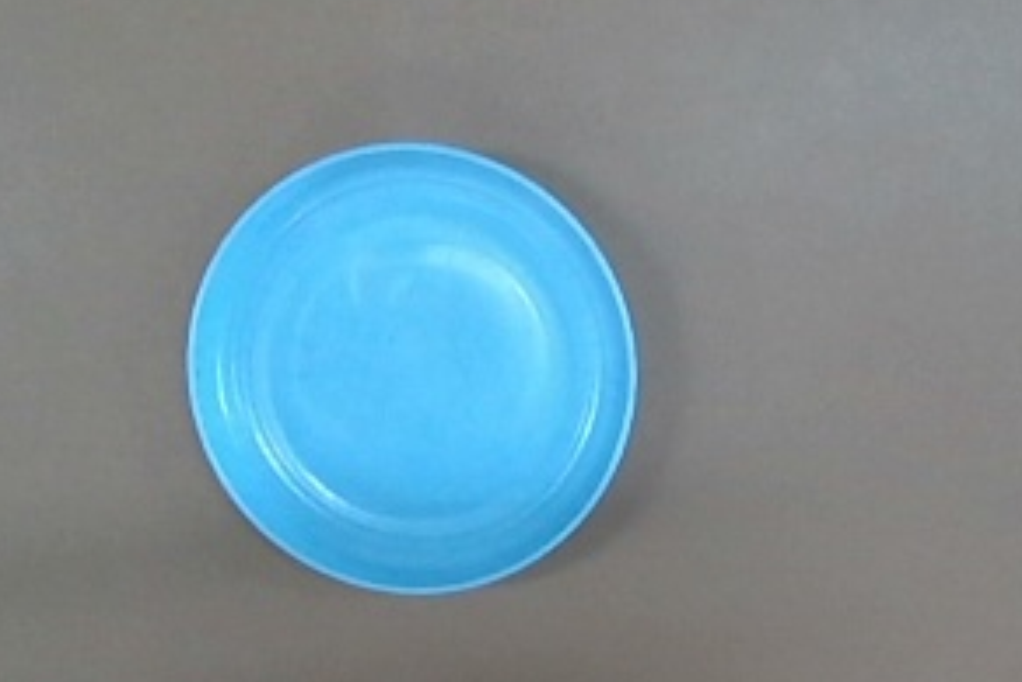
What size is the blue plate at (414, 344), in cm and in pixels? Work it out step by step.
Real span ≈ 19.8 cm
Edges: (413, 145), (413, 592)
Span in the image = 592 - 145 = 447 px
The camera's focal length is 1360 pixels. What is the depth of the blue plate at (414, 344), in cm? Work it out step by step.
Distance from the camera = focal length * real span / span in the image = 1360 * 19.8 / 447 = 60.2 cm
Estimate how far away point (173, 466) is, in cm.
63.2
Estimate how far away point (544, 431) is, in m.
0.614
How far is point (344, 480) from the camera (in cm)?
62.3
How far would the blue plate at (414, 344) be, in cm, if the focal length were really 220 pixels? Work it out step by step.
Distance from the camera = focal length * real span / span in the image = 220 * 19.8 / 447 = 9.7 cm
